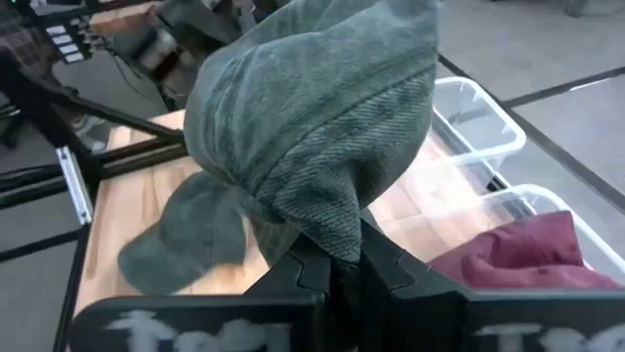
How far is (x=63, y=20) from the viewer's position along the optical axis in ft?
4.54

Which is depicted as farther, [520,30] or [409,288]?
[520,30]

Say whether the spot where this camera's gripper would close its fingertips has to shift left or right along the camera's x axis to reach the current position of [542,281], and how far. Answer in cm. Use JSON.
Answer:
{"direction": "right", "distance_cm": 20.4}

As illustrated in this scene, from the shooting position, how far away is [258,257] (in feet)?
1.73

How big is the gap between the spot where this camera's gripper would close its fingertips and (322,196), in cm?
3.0

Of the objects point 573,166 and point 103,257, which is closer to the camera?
point 103,257

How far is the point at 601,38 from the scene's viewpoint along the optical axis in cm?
239.4

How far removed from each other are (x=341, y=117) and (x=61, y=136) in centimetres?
70.1

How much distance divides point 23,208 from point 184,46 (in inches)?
90.46

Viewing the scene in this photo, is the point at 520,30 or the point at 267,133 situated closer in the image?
the point at 267,133

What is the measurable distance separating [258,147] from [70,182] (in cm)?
69.7

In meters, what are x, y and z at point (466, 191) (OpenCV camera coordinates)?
(0.283, 0.030, 0.573)

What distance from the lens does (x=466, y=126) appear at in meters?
0.57

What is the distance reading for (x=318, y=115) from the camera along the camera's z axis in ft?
0.27

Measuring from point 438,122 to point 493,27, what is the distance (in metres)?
2.73

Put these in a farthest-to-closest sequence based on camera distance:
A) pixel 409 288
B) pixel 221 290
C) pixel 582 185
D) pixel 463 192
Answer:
pixel 582 185
pixel 463 192
pixel 221 290
pixel 409 288

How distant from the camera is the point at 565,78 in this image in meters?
2.12

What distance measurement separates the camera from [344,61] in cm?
8.5

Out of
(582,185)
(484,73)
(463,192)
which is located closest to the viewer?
(463,192)

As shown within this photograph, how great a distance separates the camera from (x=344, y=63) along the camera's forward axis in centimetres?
8.5

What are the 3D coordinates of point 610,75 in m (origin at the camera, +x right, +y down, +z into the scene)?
(2.006, -0.657, 2.092)

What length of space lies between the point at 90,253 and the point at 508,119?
0.74m

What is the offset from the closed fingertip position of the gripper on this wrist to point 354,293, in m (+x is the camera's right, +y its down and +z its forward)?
(0.001, 0.012, -0.028)

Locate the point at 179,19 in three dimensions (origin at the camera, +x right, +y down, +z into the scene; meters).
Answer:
(-0.098, -0.115, 0.233)

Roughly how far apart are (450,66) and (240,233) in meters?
2.39

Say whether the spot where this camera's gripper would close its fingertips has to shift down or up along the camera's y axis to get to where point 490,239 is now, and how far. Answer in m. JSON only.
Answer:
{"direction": "down", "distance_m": 0.055}

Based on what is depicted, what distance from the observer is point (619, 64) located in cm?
215.6
